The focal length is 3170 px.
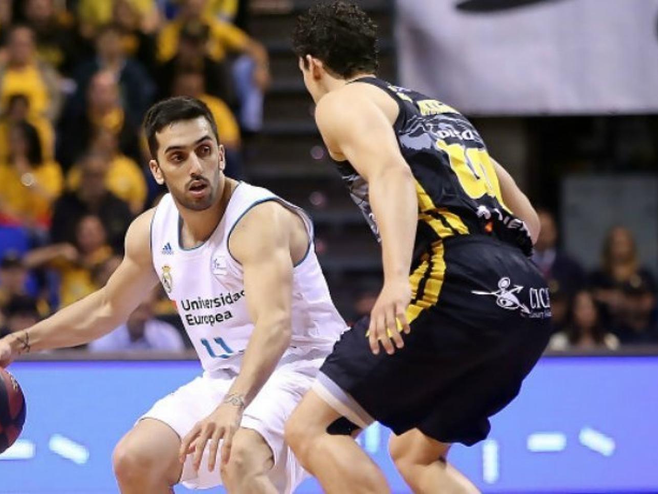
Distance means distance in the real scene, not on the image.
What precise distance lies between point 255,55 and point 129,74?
3.32 feet

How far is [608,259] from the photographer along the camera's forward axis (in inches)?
787

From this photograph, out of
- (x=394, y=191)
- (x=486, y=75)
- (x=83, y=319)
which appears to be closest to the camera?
(x=394, y=191)

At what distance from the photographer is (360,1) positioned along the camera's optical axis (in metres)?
22.0

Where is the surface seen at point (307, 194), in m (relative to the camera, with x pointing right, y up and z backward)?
(-0.15, 0.35, -21.25)

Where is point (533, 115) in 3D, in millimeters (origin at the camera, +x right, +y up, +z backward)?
(1341, 860, -20753)

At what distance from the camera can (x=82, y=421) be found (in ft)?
49.4

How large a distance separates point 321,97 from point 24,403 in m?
2.04

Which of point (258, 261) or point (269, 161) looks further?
point (269, 161)

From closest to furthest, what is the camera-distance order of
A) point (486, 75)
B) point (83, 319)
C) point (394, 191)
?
point (394, 191) → point (83, 319) → point (486, 75)

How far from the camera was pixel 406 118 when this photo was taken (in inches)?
382

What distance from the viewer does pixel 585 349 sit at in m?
15.4

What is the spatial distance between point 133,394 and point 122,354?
21 cm

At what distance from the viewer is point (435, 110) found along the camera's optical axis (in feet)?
32.6

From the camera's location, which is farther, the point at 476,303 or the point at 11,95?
the point at 11,95

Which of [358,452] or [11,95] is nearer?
[358,452]

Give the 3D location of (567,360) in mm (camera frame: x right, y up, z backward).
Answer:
(1158, -550, -15375)

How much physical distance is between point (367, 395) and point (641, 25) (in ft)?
31.3

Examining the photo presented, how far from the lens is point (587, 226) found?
77.1ft

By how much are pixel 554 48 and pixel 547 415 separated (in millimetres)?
3963

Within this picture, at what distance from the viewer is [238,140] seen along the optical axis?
69.2 ft

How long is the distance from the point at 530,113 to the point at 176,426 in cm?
852

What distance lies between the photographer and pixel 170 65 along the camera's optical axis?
21.0 m
